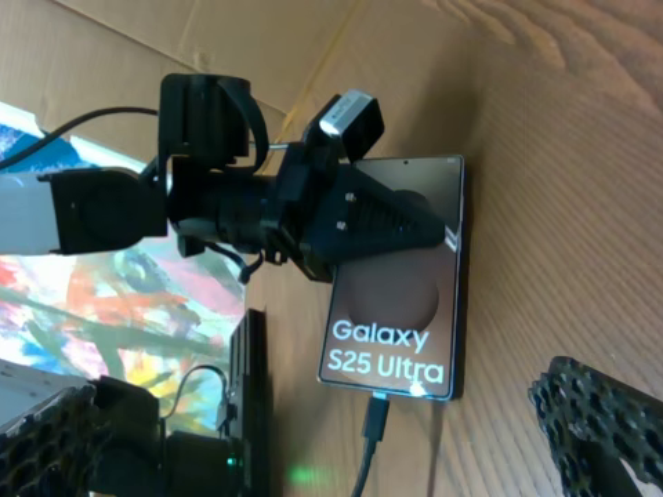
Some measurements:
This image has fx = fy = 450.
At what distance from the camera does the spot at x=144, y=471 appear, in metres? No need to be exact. Approximately 0.35 metres
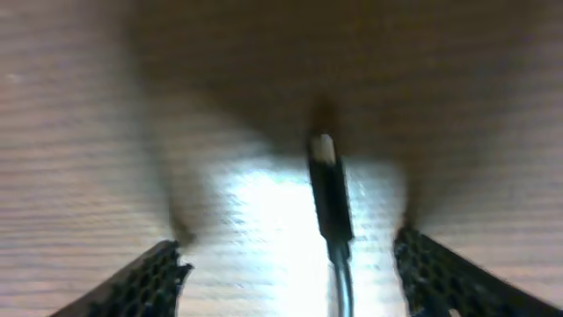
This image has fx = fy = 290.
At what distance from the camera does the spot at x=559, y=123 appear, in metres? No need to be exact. Approximately 0.07 metres
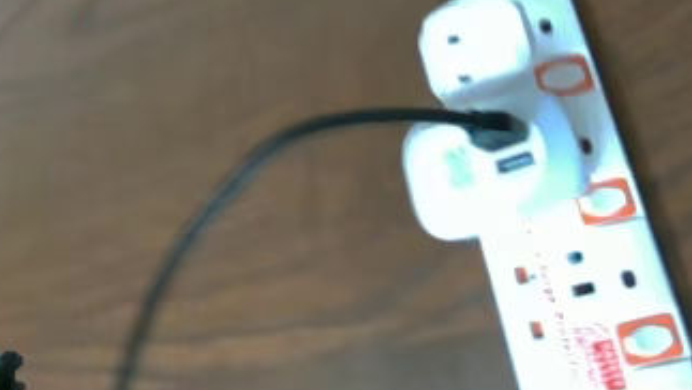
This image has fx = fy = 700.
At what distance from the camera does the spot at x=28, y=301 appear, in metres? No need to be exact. Approximately 0.46 metres
